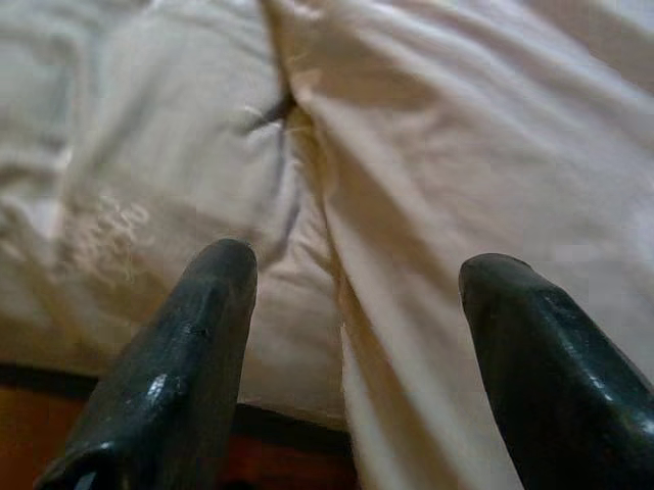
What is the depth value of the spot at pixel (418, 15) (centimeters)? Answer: 21.9
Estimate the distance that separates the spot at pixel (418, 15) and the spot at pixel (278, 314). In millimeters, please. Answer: 188
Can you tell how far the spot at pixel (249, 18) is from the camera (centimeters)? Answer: 31.5
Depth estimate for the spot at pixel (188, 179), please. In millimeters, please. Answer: 257
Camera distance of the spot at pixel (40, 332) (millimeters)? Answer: 246
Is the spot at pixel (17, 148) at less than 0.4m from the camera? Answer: yep
